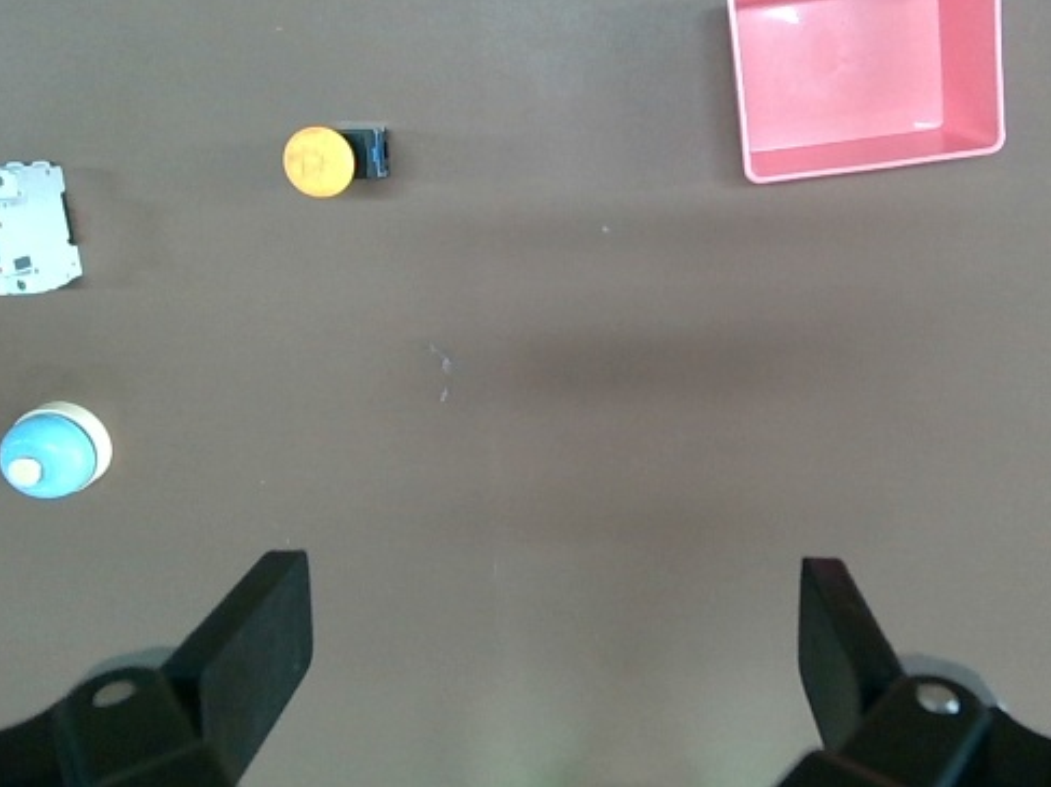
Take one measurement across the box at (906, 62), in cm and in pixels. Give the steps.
Actual size ≈ 15.1 cm
Endpoints: (737, 84), (1000, 50)
Size in the image = √((1000 - 737)² + (84 - 50)²) = 265 px
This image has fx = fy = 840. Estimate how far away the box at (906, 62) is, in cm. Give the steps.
Distance = focal length × actual size / size in the image = 840 × 15.1 / 265 = 47.9 cm
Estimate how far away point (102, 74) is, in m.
0.524
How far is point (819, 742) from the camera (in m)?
0.637
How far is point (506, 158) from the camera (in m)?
0.535
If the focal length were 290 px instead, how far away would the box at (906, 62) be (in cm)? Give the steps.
Distance = focal length × actual size / size in the image = 290 × 15.1 / 265 = 16.5 cm
